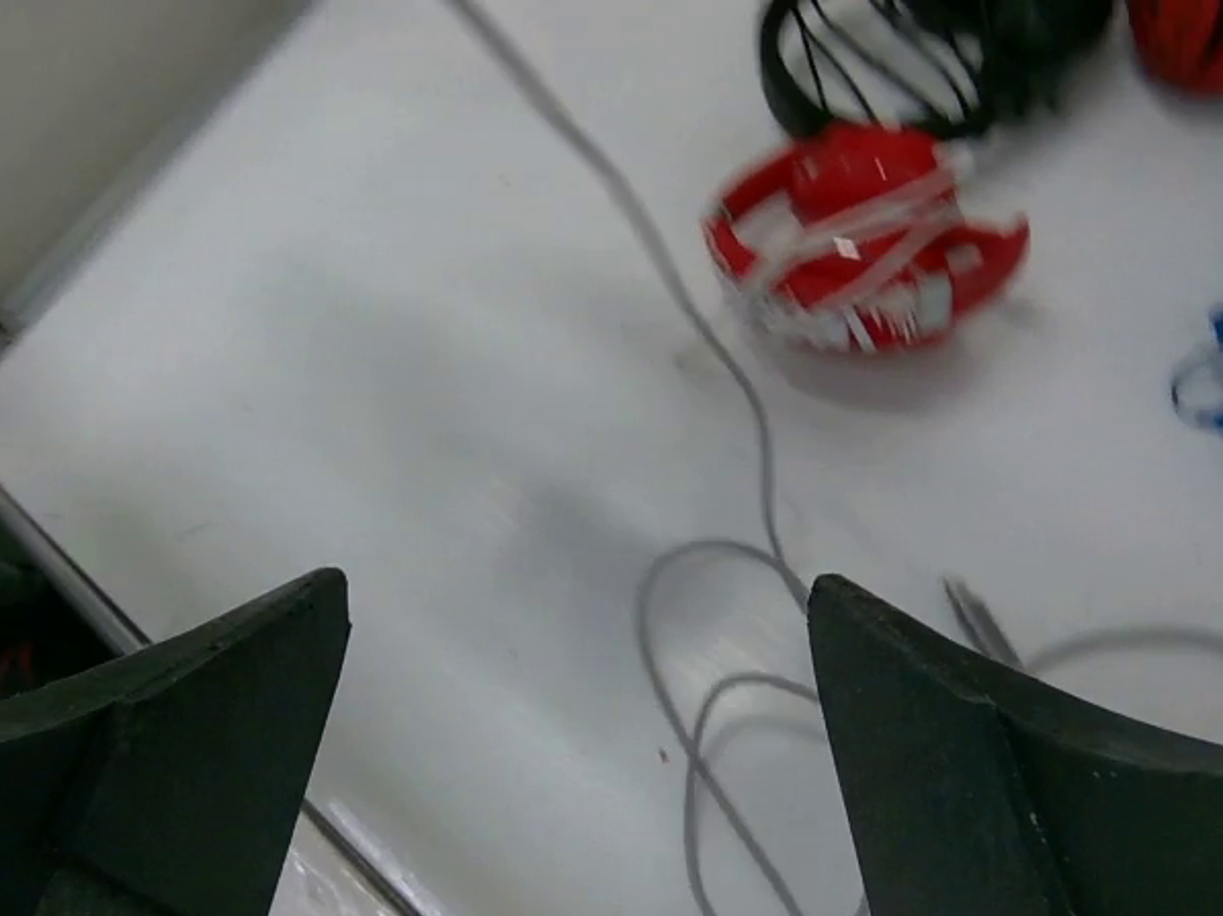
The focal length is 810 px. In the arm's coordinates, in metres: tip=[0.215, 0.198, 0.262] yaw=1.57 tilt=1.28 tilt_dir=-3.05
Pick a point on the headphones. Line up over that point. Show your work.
Headphones: at (881, 267)
Spot straight below the gripper: (749, 729)
Gap right in the image ≈ 0.079 m
Gap up in the image ≈ 0.184 m
Image right, in the arm's axes = (cos(yaw), sin(yaw)) = (cos(1.57), sin(1.57)) = (0.001, 1.000)
Image up, in the arm's axes = (-sin(yaw), cos(yaw)) = (-1.000, 0.001)
Move = gap right × image right + gap up × image up = 0.079 × (0.001, 1.000) + 0.184 × (-1.000, 0.001) = (-0.184, 0.079) m
New position = tip + move = (0.215, 0.198) + (-0.184, 0.079) = (0.031, 0.277) m
Distance to move = √((-0.184)² + 0.079²) = 0.200 m
Lined up before moving (within 0.02 m)? 0.200 ≥ 0.02, so no
